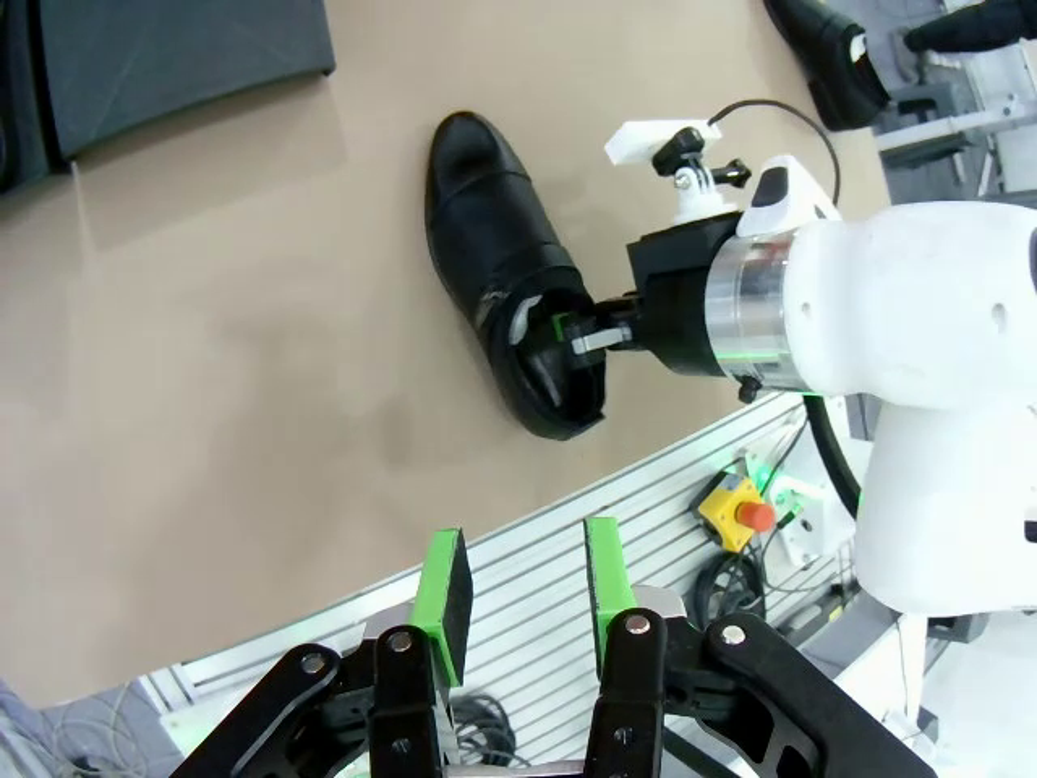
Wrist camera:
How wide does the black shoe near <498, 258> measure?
approx. 0.093 metres
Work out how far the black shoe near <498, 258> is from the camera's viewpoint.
approx. 0.426 metres
